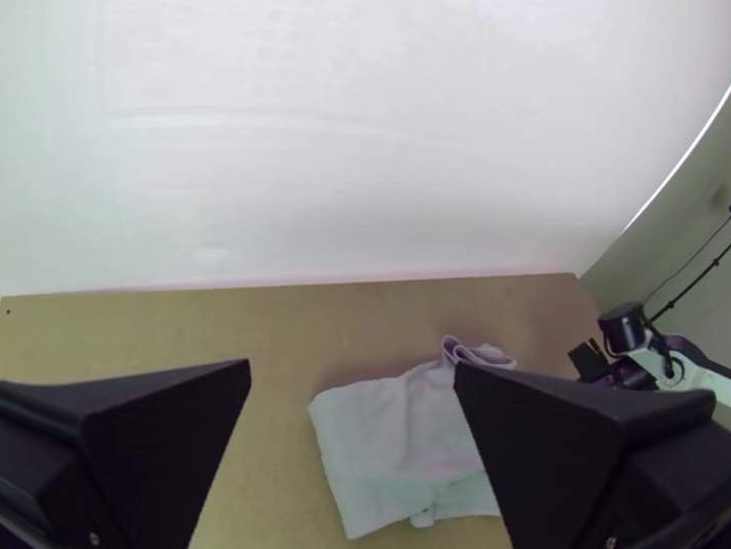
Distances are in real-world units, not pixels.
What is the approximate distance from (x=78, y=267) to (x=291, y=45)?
0.384 meters

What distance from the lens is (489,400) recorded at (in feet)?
0.280

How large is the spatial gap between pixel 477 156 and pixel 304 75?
269 mm

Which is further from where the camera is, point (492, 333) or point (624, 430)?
point (492, 333)

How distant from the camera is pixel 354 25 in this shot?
0.868 ft

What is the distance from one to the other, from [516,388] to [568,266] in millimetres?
995

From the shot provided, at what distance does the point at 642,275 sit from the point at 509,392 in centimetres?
181.1

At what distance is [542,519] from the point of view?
0.180 ft

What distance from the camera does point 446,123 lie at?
0.392m

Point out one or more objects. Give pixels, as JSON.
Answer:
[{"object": "t-shirt", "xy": [388, 438]}]

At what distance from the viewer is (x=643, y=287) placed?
131.1cm

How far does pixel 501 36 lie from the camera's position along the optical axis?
0.305 m

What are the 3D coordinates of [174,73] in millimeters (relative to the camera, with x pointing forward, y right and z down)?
(241, -169, -181)

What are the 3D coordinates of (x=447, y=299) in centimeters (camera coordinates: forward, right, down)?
(60.1, 14.2, 4.3)

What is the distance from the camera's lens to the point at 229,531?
0.279 meters

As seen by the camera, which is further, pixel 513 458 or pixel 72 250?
pixel 72 250

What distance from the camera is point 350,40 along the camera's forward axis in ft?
0.906

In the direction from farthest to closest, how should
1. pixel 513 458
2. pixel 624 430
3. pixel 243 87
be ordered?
pixel 243 87, pixel 513 458, pixel 624 430
